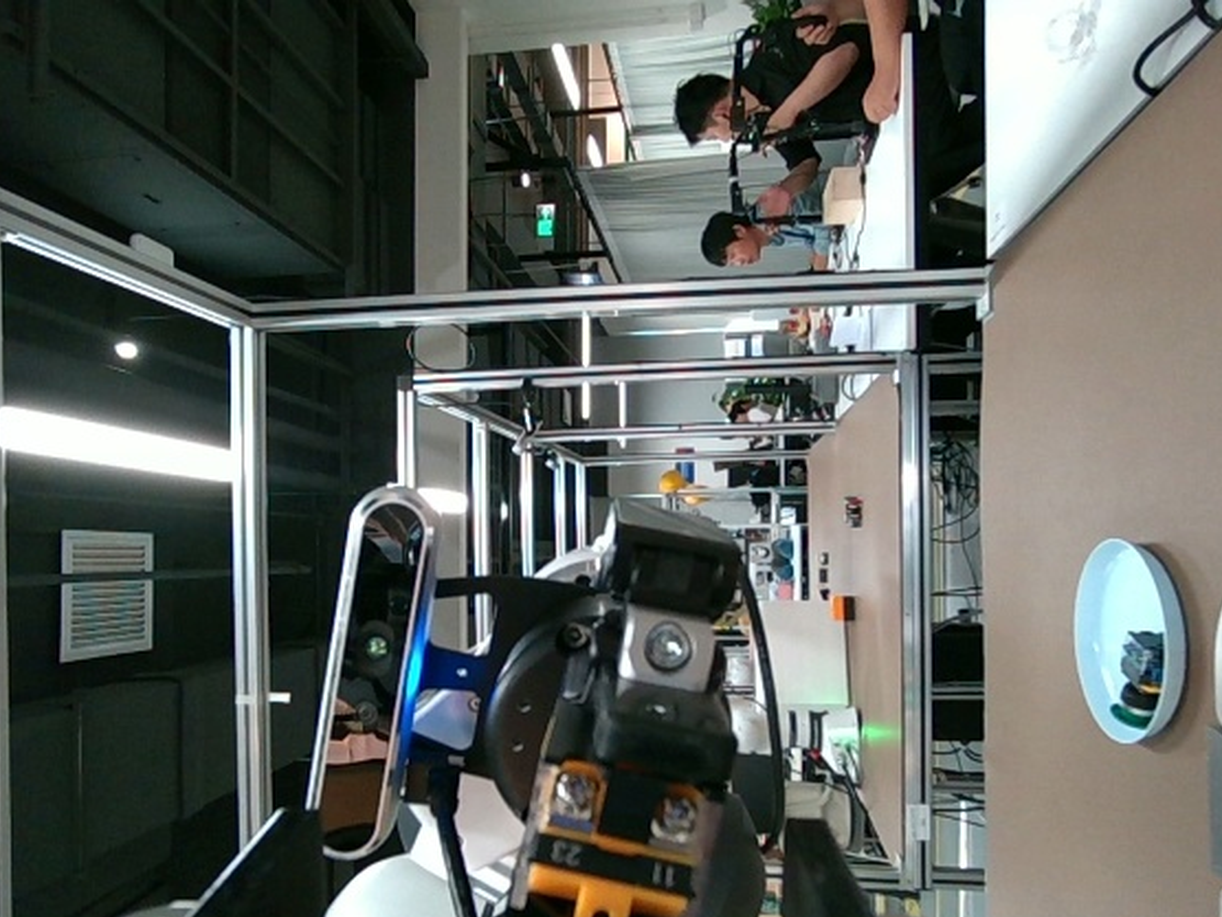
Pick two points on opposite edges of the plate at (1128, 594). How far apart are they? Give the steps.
Actual size ≈ 17.4 cm
Opposite edges: (1130, 544), (1130, 742)
Size in pixels = 742 - 544 = 198 px
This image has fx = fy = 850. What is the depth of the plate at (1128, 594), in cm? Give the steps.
Depth = focal length * actual size / size in pixels = 850 * 17.4 / 198 = 74.7 cm
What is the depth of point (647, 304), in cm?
126.6
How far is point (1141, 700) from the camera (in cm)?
72.5
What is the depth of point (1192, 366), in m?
0.68
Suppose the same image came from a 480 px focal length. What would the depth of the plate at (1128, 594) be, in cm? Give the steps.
Depth = focal length * actual size / size in pixels = 480 * 17.4 / 198 = 42.2 cm
